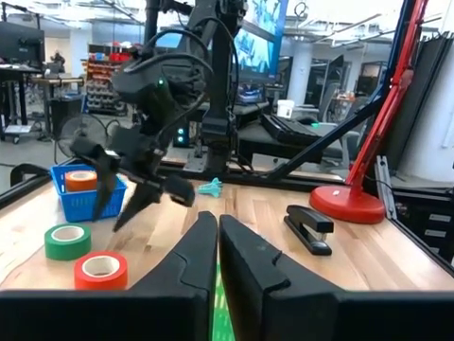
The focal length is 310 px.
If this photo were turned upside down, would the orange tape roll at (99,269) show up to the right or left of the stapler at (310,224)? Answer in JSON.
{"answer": "right"}
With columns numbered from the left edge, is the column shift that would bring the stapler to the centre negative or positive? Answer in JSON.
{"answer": "negative"}
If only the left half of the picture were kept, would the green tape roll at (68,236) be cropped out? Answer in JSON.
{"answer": "no"}
